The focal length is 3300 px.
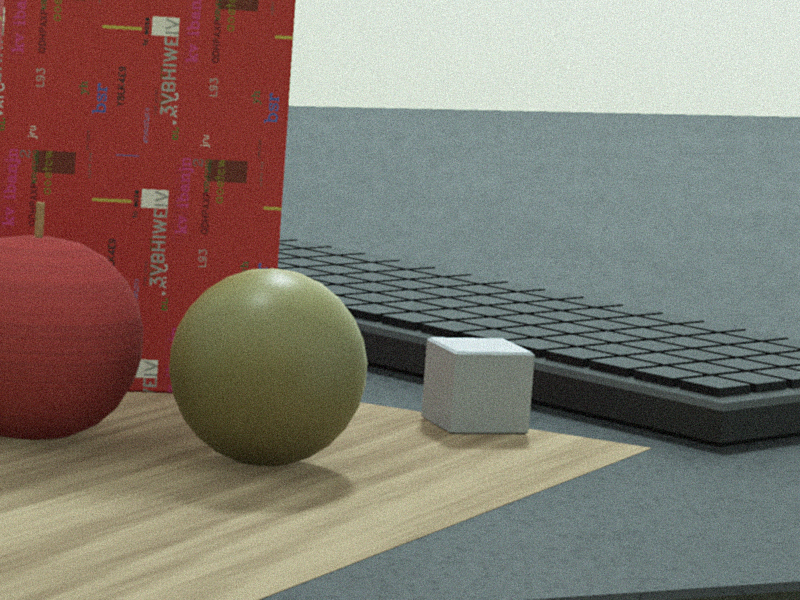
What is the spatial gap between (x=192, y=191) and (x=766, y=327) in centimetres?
33.0

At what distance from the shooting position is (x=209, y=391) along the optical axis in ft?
3.034

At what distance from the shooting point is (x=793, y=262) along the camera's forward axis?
4.938 feet

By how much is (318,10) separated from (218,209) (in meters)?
3.062

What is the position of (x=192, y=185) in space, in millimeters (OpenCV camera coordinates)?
(-66, -36, 1045)

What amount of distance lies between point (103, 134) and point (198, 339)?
0.131m

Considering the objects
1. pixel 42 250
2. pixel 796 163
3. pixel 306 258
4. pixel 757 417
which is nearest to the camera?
pixel 42 250

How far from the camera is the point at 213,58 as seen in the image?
1.040 meters

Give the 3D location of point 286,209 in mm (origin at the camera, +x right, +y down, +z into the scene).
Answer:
(-54, -43, 1564)

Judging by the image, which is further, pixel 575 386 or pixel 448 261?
pixel 448 261

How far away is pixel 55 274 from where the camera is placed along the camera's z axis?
939 millimetres

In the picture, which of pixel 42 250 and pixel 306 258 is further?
pixel 306 258

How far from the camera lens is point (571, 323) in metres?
1.161

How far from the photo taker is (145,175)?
1.042 metres

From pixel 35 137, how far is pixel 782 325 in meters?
0.385

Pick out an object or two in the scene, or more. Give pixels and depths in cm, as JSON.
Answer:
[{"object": "block", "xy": [477, 386], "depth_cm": 101.9}]

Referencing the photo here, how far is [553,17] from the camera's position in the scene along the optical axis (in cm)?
400.9

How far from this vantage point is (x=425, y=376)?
3.413 ft
